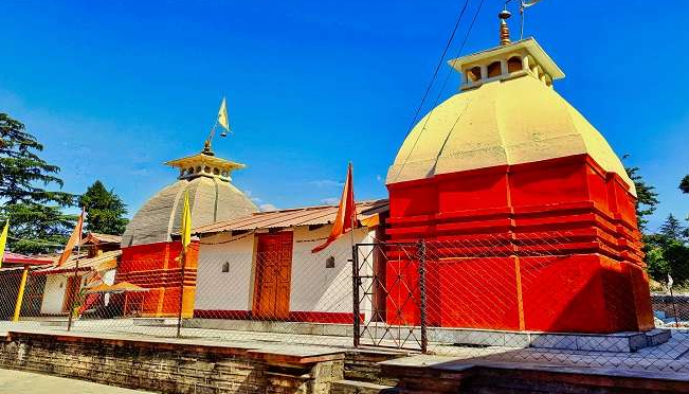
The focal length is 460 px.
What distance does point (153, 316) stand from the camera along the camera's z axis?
794 inches

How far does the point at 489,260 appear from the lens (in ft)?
29.5

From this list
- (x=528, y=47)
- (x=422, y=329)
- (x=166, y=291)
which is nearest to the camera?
(x=422, y=329)

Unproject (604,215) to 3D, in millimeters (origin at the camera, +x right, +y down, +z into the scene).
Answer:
(5253, 374, 9137)

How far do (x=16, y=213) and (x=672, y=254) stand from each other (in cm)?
4666

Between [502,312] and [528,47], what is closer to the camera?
[502,312]

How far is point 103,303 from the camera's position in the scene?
23.3m

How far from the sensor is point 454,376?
468 centimetres

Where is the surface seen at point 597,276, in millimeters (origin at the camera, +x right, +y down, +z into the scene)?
(4490, 1419, 8032)

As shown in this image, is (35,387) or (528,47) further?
(528,47)

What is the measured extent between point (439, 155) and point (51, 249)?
3349cm

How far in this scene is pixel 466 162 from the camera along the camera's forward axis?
9.72 metres

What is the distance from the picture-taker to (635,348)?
770 cm

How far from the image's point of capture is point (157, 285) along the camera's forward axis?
20430mm

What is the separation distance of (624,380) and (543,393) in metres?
0.75

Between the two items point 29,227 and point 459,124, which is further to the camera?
point 29,227

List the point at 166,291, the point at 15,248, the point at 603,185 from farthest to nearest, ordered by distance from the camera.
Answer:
the point at 15,248 → the point at 166,291 → the point at 603,185

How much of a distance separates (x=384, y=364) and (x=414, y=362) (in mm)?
339

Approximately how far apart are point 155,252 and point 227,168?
22.9 ft

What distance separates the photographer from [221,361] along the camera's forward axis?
23.1 ft

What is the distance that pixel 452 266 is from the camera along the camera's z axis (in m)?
9.34

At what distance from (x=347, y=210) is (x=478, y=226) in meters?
2.72

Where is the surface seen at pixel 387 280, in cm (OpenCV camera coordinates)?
(99, 189, 1034)
